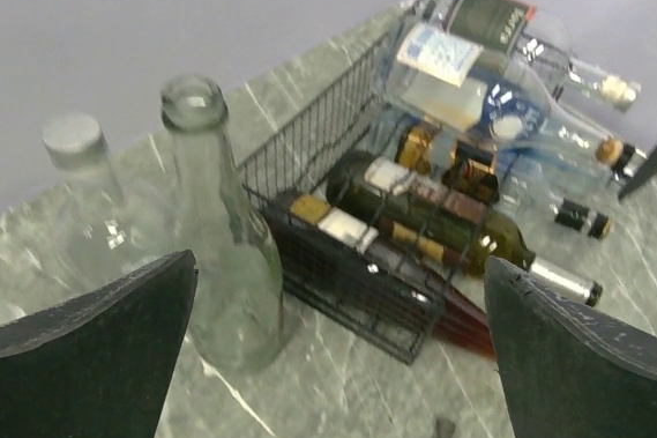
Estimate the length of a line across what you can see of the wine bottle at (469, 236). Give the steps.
Real size ≈ 29.0 cm
Edge pixels: (333, 168), (597, 300)
Size in the image = √((597 − 333)² + (300 − 168)²) = 295 px
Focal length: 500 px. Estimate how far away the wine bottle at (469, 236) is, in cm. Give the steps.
Distance = focal length × real size ÷ size in the image = 500 × 29.0 ÷ 295 = 49.2 cm
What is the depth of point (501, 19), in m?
0.505
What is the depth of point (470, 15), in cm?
51.3
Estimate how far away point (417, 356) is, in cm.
48.4
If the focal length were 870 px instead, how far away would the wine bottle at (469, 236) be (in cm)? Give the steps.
Distance = focal length × real size ÷ size in the image = 870 × 29.0 ÷ 295 = 85.5 cm
